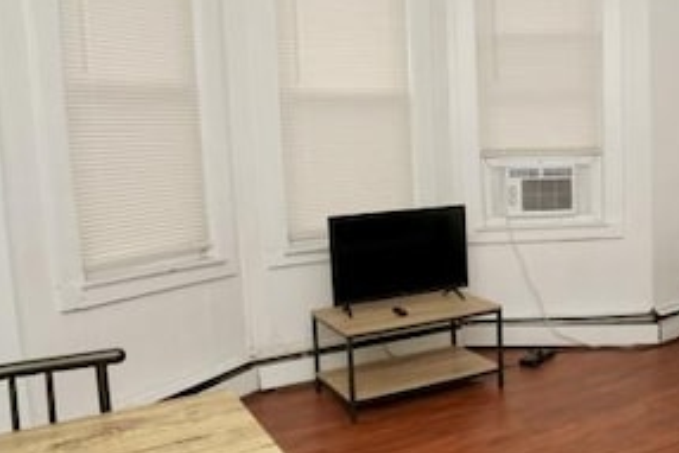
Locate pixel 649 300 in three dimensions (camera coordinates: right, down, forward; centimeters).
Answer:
(188, 45, 415)

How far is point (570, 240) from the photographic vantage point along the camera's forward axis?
4.24m

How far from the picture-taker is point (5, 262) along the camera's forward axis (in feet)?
10.1

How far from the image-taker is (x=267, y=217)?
4.04m

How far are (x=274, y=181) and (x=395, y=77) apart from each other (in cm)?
91

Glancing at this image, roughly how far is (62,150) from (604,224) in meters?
2.83

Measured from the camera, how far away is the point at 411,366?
155 inches

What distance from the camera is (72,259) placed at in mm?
3320

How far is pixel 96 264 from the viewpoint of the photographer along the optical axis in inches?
136

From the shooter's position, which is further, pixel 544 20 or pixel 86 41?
pixel 544 20

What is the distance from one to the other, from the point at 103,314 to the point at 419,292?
1519 mm

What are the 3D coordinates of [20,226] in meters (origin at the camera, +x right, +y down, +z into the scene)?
(-1.18, 0.00, 3.15)

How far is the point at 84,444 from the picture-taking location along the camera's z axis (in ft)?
5.53

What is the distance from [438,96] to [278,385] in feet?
6.08

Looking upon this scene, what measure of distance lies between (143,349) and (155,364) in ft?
0.32

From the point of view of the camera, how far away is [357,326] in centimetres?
367

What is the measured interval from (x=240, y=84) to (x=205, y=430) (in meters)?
2.54

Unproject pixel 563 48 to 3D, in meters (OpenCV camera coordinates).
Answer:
(1.33, -1.06, 4.15)

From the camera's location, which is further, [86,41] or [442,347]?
[442,347]

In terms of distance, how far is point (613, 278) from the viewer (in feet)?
13.8
